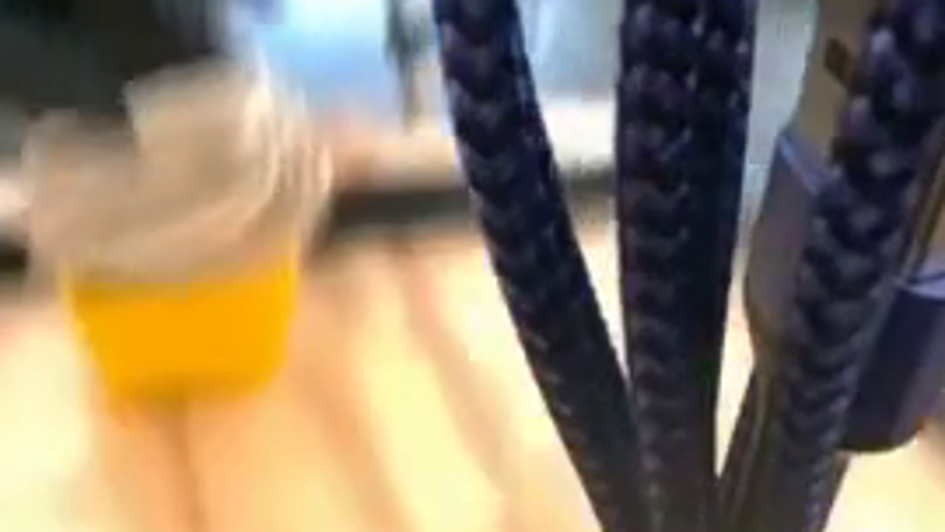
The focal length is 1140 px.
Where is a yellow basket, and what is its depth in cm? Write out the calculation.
Pixel: (187, 341)
Endpoints: (87, 343), (292, 320)
Size in the image = √((292 − 87)² + (343 − 320)²) = 206 px
True size ≈ 10.1 cm
Depth = focal length × true size ÷ size in the image = 1140 × 10.1 ÷ 206 = 55.9 cm
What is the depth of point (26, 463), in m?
0.564
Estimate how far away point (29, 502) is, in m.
0.539
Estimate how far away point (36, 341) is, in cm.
65.5
